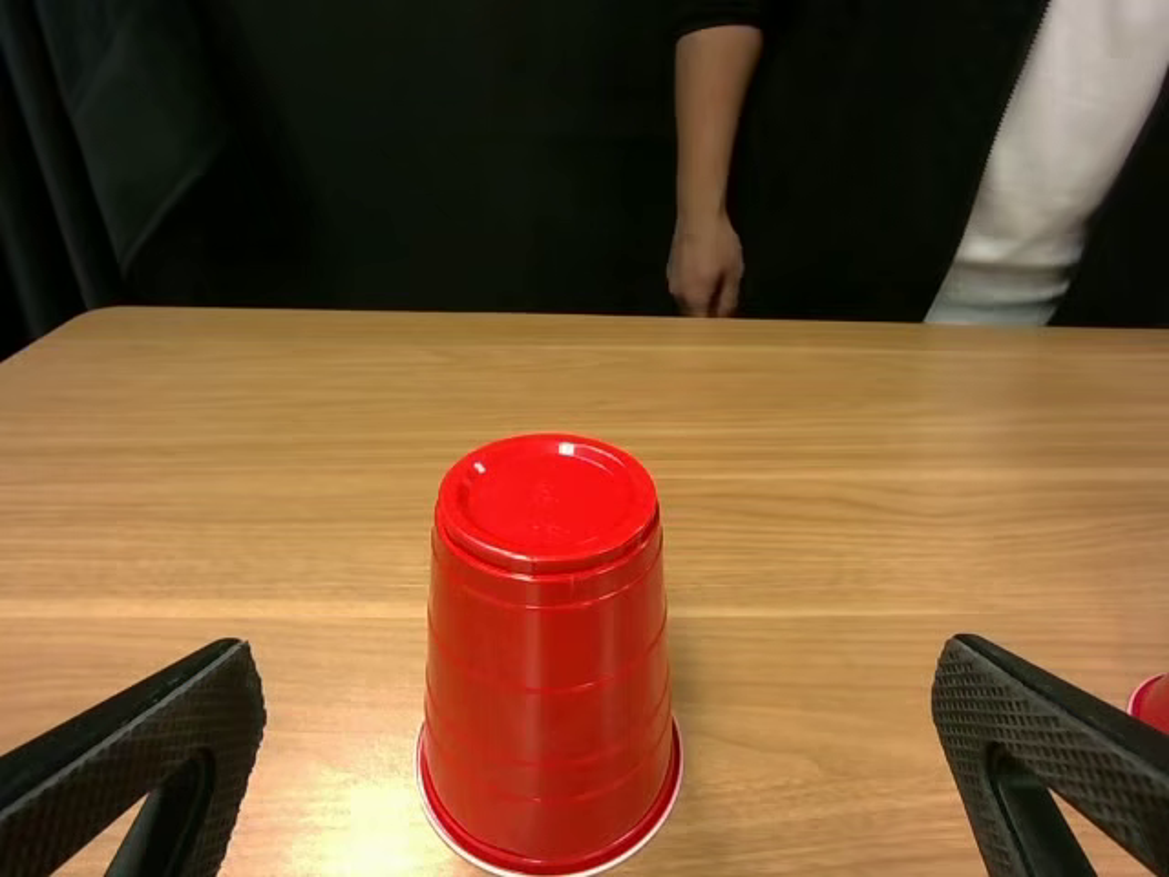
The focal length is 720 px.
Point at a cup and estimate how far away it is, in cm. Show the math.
Pixel: (550, 748)
Edges: (428, 655), (665, 655)
Size in the image = 665 - 428 = 237 px
Physical size ≈ 6.8 cm
Depth = focal length * physical size / size in the image = 720 * 6.8 / 237 = 20.7 cm
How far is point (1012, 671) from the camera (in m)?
0.072
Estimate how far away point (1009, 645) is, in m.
0.308
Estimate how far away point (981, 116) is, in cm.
59.0
